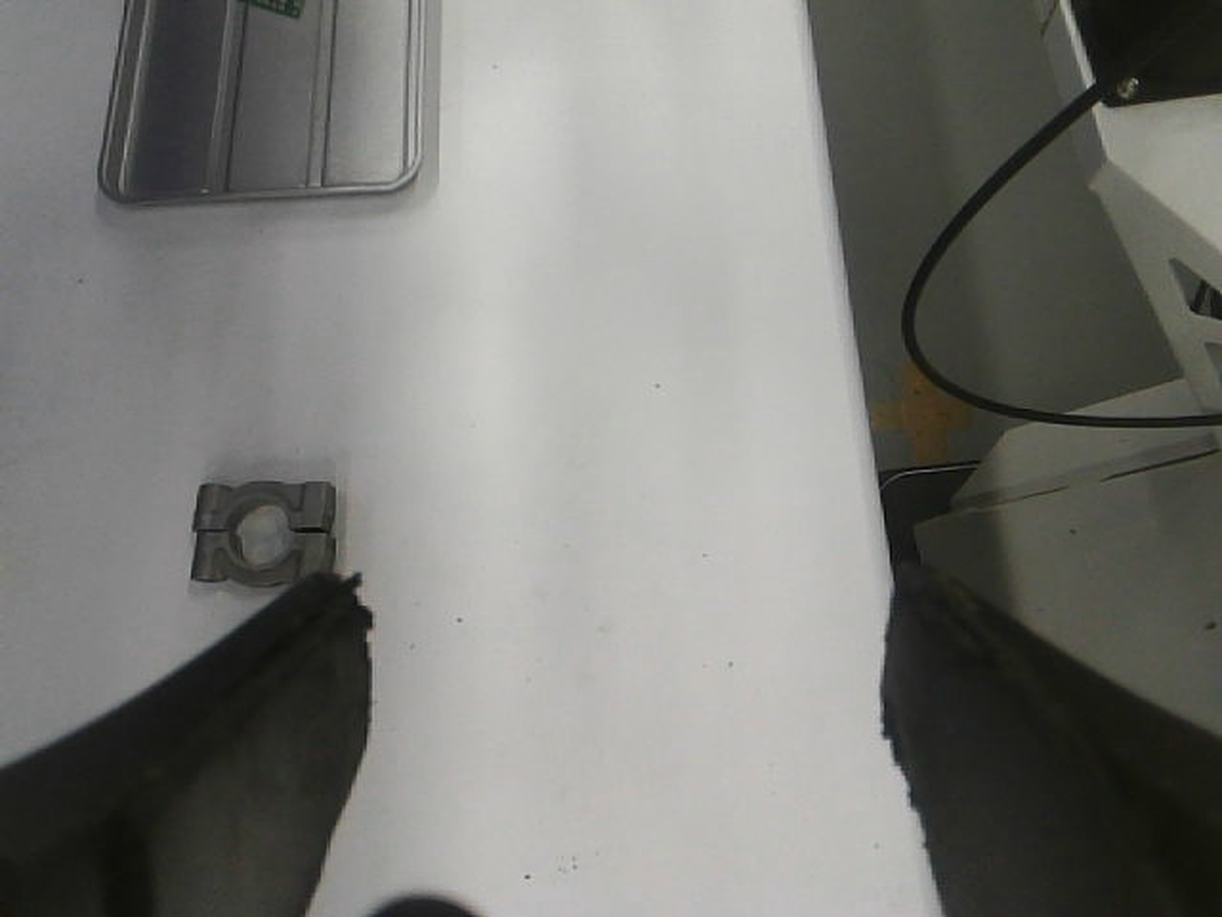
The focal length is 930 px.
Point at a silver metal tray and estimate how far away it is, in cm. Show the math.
Pixel: (243, 100)
Edge pixels: (111, 101), (421, 101)
Size in the image = 421 - 111 = 310 px
Real size ~ 14.2 cm
Depth = focal length * real size / size in the image = 930 * 14.2 / 310 = 42.6 cm
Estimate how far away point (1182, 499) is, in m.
0.607
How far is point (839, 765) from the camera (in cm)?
33.4
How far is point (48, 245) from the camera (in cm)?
41.9
